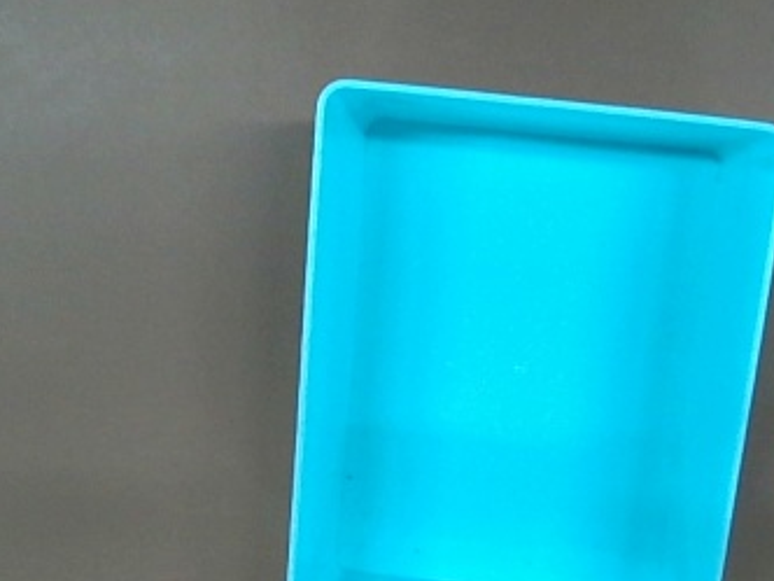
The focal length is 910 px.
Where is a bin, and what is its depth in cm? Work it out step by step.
Pixel: (758, 267)
Edge pixels: (301, 366), (748, 414)
Apparent span = √((748 − 301)² + (414 − 366)²) = 450 px
Actual span ≈ 23.7 cm
Depth = focal length × actual span / apparent span = 910 × 23.7 / 450 = 47.9 cm
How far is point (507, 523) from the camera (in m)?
0.59
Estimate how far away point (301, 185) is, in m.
0.56
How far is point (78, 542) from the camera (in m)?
0.61
